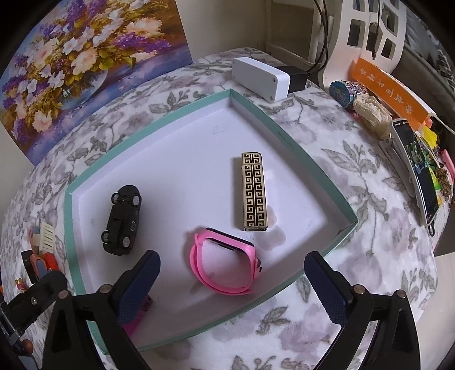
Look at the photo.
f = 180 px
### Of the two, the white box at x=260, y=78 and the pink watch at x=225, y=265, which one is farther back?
The white box.

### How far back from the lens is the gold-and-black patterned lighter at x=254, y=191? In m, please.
Approx. 0.160 m.

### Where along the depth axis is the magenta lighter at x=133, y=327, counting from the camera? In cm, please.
Approx. 12.6 cm.

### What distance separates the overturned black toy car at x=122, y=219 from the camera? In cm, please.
Approx. 14.9 cm.

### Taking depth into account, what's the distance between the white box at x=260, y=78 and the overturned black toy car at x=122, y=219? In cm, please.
Approx. 26.4 cm.

